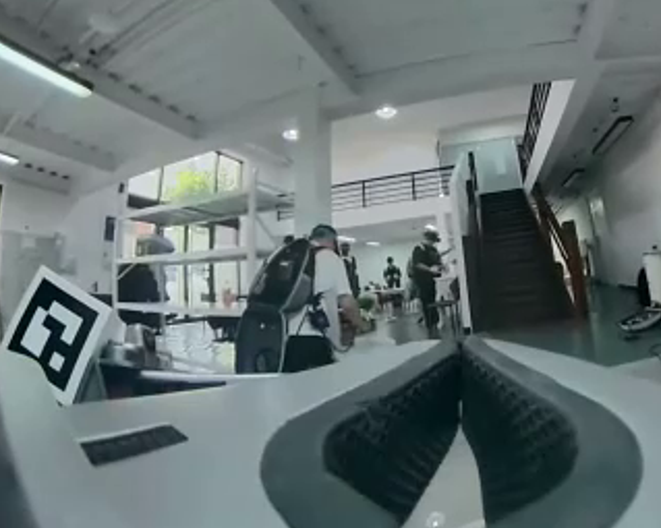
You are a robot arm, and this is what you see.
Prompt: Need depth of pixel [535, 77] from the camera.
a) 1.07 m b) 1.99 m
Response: b

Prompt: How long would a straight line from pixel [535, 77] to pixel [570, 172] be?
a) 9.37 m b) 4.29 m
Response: b

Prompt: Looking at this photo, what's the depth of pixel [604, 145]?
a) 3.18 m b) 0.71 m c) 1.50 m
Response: a

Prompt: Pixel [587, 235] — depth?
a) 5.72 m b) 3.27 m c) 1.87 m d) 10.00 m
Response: a

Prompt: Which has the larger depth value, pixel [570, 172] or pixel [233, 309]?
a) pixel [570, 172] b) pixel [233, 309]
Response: a

